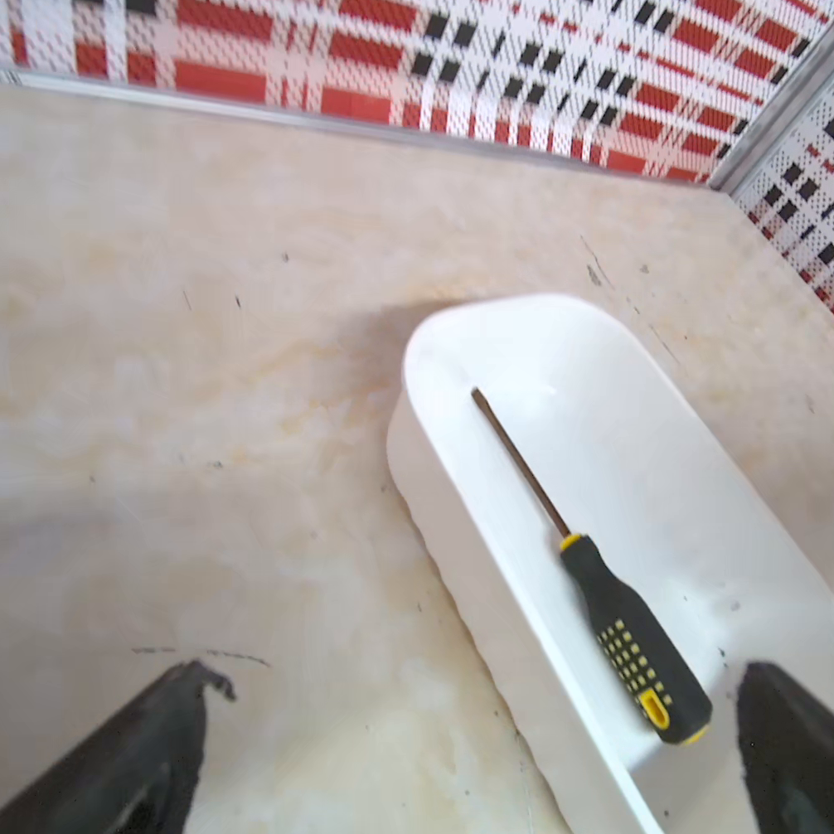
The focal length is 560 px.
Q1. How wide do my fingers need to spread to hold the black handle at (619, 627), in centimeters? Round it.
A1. 3 centimeters

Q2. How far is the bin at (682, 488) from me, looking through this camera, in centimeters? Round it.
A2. 31 centimeters

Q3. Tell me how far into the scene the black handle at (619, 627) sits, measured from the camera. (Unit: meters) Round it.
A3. 0.26 meters

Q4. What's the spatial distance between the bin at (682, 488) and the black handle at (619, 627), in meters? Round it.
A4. 0.09 meters

